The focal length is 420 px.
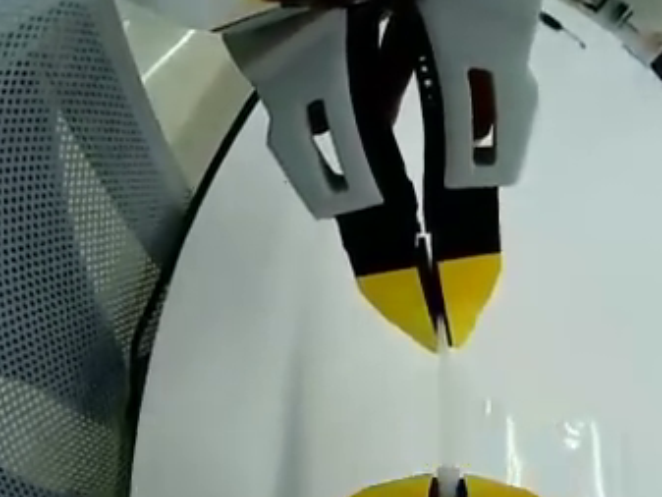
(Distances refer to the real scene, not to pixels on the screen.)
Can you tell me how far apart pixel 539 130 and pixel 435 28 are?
412 mm

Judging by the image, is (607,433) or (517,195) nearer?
(607,433)

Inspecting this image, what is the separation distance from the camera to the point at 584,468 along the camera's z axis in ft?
0.653

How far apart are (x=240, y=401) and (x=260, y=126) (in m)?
0.196

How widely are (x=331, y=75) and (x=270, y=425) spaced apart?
0.155m

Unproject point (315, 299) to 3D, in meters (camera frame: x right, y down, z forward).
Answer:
(-0.009, 0.028, 0.230)

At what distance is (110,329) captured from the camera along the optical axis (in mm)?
202

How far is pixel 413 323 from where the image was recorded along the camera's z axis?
135 mm

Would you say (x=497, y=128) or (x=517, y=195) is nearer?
(x=497, y=128)

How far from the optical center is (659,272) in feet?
1.133

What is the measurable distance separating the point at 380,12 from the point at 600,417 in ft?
0.915

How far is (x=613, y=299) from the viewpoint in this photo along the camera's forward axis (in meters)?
0.296

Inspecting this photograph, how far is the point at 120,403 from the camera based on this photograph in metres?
0.186

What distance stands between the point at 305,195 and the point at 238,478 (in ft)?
0.431

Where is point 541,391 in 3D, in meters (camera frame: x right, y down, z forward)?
(0.130, 0.092, 0.227)

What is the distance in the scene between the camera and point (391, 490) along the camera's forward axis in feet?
0.284

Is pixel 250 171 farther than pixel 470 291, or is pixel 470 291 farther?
pixel 250 171

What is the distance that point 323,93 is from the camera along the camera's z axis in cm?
10.4

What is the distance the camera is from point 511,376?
23.0 centimetres

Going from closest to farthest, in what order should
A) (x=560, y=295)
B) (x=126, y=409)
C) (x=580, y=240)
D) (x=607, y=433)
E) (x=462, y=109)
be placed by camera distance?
(x=462, y=109), (x=126, y=409), (x=607, y=433), (x=560, y=295), (x=580, y=240)

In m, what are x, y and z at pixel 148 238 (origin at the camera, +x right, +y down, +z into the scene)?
(-0.115, -0.007, 0.241)

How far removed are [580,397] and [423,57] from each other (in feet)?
0.812

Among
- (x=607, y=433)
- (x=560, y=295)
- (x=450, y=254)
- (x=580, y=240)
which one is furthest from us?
(x=580, y=240)
